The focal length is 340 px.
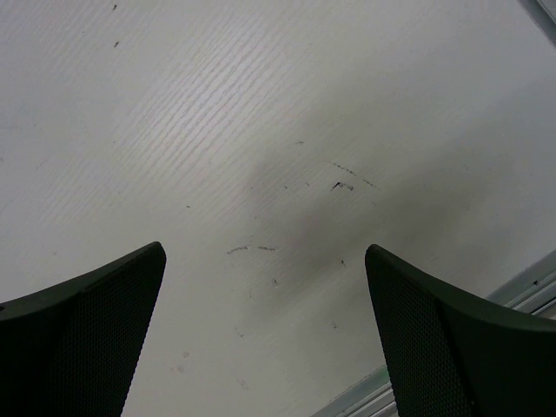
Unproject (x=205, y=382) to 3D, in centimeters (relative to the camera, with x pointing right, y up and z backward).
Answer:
(-6.0, -13.8, -27.7)

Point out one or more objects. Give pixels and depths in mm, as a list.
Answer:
- edge rail (530, 282): 235 mm

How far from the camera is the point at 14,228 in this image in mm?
264

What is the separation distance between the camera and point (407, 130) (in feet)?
0.704

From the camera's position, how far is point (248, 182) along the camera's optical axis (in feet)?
0.767

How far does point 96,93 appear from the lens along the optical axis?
0.759 ft

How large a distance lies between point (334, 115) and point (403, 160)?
0.053 meters

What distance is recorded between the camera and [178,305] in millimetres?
263

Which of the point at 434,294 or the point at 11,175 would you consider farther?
the point at 11,175

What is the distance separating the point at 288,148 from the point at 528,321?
17.4 centimetres

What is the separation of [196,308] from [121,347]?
0.505ft

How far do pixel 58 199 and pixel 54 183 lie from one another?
12mm

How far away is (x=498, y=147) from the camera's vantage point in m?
0.211

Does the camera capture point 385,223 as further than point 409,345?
Yes

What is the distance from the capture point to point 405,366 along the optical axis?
0.105 metres

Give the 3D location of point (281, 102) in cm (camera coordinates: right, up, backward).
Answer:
(0.2, 7.1, -21.9)

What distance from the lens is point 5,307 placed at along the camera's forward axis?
0.267ft

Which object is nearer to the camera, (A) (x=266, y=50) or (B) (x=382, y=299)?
(B) (x=382, y=299)
